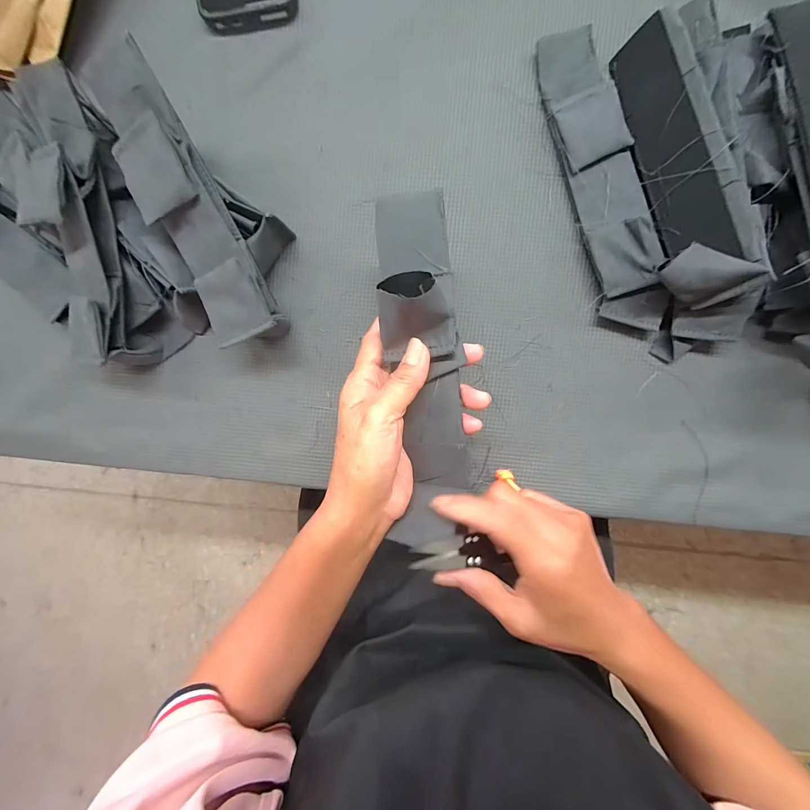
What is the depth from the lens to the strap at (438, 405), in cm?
22.4
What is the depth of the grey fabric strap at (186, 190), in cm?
25.7
